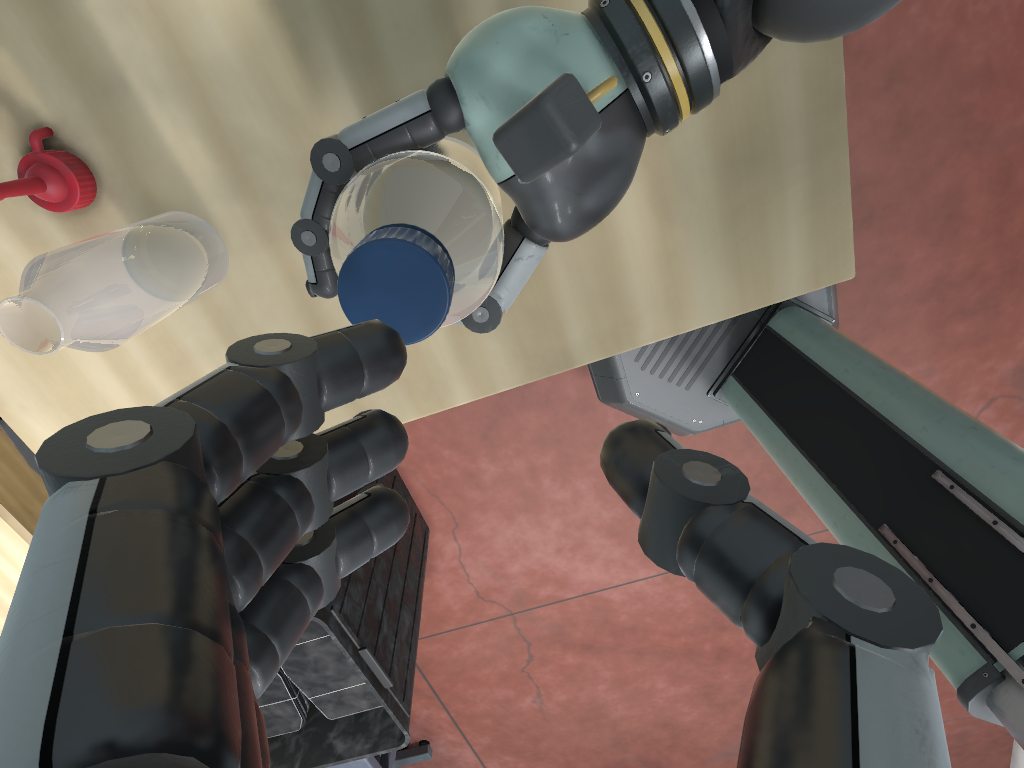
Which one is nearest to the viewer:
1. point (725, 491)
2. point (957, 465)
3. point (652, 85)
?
point (725, 491)

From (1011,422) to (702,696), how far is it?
1.371 m

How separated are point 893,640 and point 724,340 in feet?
3.567

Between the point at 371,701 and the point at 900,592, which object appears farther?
the point at 371,701

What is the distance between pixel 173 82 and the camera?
1.009 ft

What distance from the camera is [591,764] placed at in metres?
2.214

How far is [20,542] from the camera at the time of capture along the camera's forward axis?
92.2 centimetres

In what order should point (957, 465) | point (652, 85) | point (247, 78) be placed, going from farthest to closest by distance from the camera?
point (957, 465) > point (247, 78) > point (652, 85)

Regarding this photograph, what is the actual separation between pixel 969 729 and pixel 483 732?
1963mm

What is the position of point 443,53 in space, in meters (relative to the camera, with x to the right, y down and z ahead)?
(-0.039, -0.187, 0.305)

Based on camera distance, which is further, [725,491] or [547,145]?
[547,145]

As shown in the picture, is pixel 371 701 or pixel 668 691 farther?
pixel 668 691

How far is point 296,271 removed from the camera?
35.9 cm

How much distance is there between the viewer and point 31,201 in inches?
13.15

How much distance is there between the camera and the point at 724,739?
2162 millimetres

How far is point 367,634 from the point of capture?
106.5cm

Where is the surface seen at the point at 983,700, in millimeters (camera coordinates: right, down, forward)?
(463, 311, 529)

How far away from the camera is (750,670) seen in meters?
1.969

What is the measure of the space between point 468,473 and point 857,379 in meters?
1.003

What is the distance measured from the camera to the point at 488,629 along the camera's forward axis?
6.000 feet

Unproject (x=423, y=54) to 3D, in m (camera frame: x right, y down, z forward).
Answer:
(-0.050, -0.186, 0.305)

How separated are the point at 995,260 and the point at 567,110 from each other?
163.8 centimetres

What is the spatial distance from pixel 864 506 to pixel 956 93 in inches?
38.92
